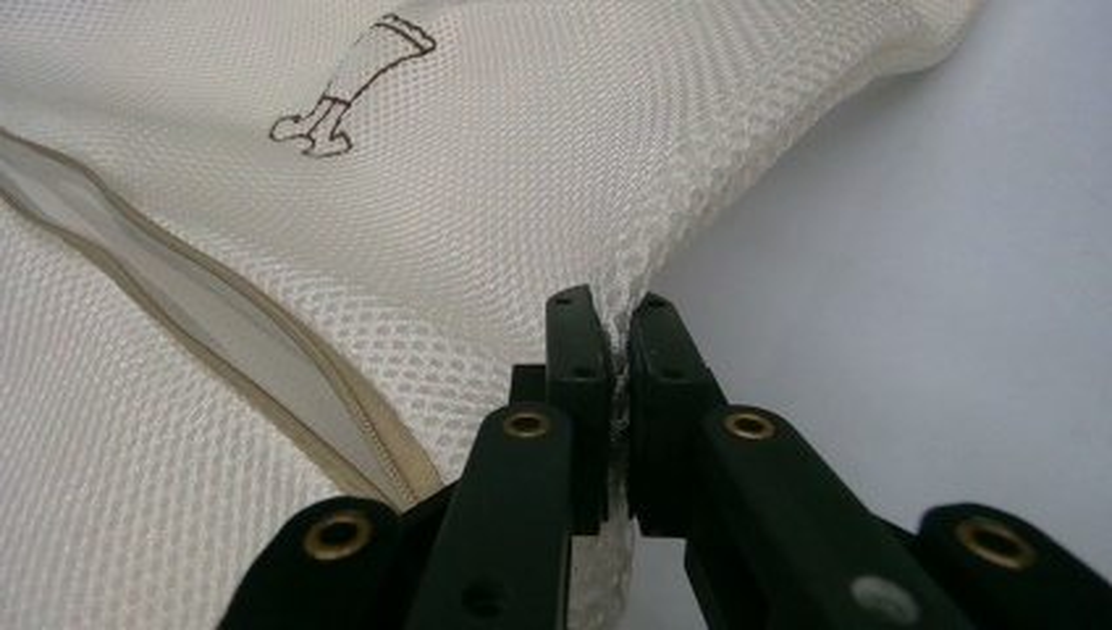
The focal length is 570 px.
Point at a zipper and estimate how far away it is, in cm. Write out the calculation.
Position in the image: (242, 334)
Endpoints: (187, 345), (243, 280)
Size in pixels = sqrt((243 - 187)^2 + (345 - 280)^2) = 86 px
Physical size ≈ 2.1 cm
Depth = focal length * physical size / size in pixels = 570 * 2.1 / 86 = 13.9 cm
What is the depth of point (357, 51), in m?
0.23
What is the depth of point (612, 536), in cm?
8.7
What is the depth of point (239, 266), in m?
0.15
